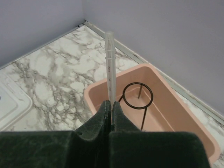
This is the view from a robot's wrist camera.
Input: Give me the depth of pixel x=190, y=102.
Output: approximately 21.2 inches
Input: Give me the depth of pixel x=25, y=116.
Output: approximately 19.5 inches
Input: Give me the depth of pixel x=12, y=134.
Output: approximately 1.4 inches
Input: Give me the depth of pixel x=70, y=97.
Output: approximately 21.2 inches
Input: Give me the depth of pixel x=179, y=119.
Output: approximately 15.7 inches
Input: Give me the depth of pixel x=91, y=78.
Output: approximately 23.0 inches
